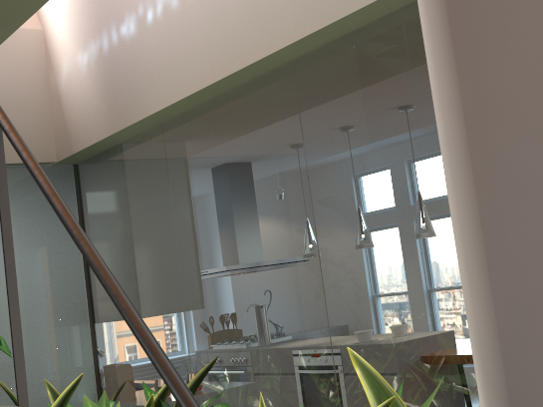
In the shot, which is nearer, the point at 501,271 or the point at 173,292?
the point at 501,271

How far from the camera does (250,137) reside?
12.9 ft

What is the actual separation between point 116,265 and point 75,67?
1154mm

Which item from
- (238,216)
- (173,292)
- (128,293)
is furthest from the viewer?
(128,293)

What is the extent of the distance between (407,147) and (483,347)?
1.61m

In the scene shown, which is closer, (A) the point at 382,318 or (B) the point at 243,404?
(A) the point at 382,318

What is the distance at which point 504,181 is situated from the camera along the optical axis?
4.87 ft

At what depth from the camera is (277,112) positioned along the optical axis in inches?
147

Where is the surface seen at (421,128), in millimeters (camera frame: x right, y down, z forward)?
(519, -260, 3015)

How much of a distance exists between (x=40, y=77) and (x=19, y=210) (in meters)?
0.81

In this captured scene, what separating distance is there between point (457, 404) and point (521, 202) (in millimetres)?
1650

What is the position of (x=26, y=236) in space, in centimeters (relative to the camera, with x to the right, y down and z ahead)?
(-143, 19, 539)

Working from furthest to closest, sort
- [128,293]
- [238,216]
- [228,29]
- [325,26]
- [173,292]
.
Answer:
1. [128,293]
2. [173,292]
3. [238,216]
4. [228,29]
5. [325,26]

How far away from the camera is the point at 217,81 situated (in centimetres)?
385

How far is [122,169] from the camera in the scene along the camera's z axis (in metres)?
5.06

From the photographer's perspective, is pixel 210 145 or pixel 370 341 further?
pixel 210 145

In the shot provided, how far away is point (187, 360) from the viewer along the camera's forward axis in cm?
454

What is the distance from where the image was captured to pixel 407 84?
10.1ft

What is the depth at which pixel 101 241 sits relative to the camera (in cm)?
535

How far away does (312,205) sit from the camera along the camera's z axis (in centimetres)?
358

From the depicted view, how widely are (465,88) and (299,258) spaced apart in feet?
7.22

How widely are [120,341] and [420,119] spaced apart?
2.80 m

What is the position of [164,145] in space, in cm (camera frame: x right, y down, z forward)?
(-54, -30, 461)
